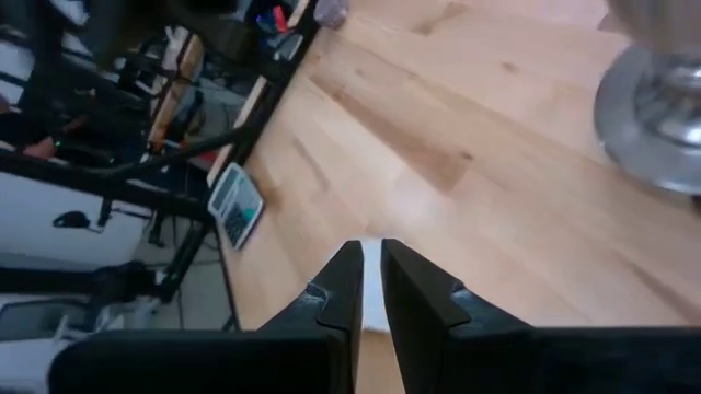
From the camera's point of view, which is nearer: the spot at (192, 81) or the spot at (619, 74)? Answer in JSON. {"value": "spot at (619, 74)"}
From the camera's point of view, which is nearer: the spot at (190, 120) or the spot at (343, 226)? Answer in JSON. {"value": "spot at (343, 226)"}
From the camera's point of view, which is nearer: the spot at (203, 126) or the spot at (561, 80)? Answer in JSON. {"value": "spot at (561, 80)"}
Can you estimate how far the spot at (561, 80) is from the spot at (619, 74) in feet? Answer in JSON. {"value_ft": 0.2}
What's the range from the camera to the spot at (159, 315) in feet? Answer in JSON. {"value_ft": 10.8}
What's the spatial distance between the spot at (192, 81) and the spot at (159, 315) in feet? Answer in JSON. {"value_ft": 7.8}
